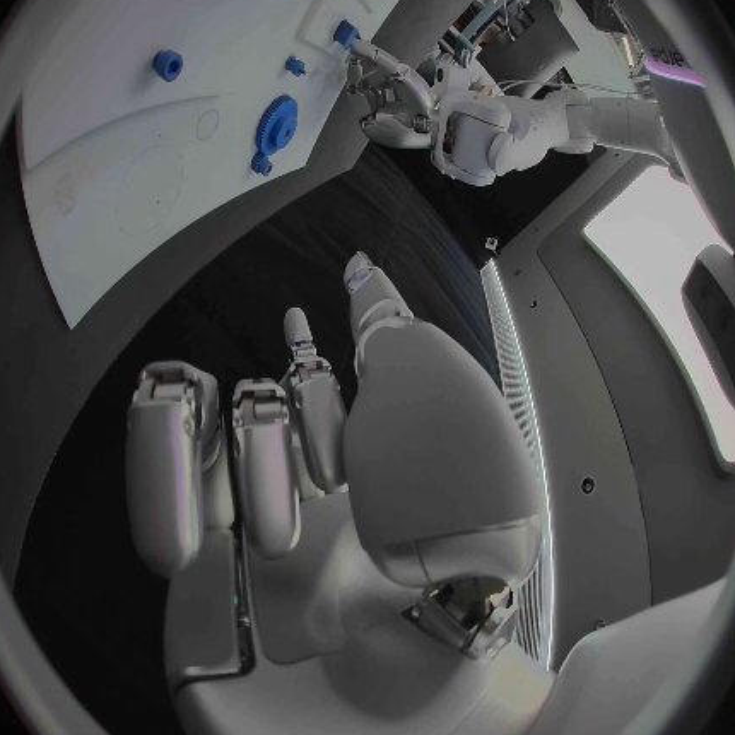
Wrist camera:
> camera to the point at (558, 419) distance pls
1.41 meters
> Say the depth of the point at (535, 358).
1.78 meters
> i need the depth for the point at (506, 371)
2.04 meters
